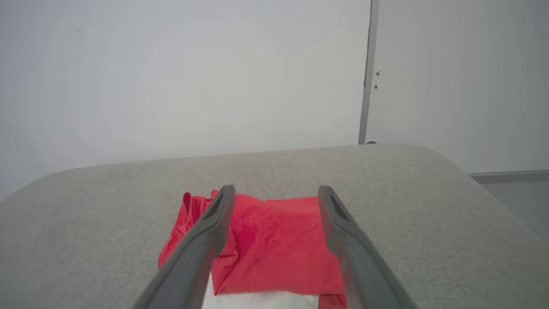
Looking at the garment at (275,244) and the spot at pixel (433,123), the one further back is the spot at pixel (433,123).
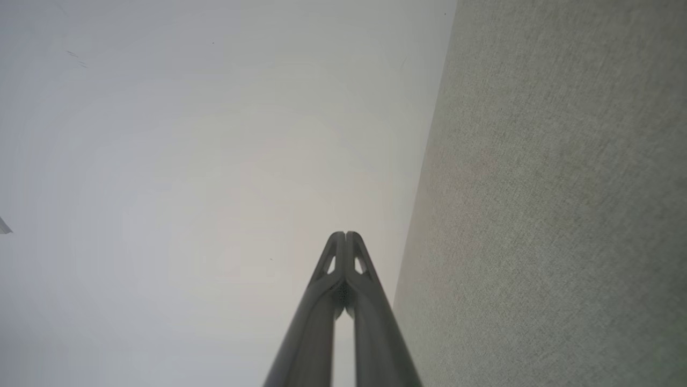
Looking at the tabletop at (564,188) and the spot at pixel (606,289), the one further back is the tabletop at (564,188).
